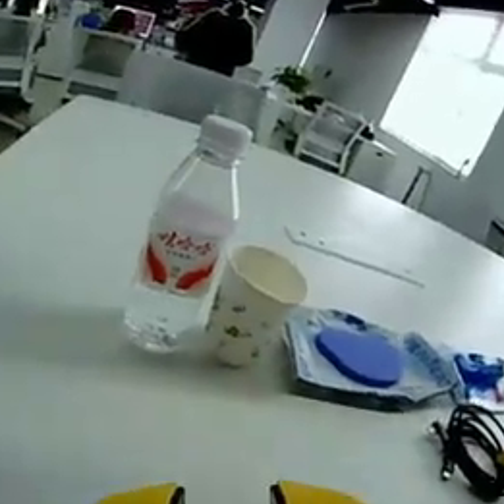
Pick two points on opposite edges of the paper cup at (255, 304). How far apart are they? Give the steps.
Physical span ≈ 10.0 cm
Endpoints: (231, 366), (277, 251)
Apparent span = √((277 − 231)² + (366 − 251)²) = 124 px
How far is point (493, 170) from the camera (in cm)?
257.8
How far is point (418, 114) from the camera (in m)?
3.516
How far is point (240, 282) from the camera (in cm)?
28.2
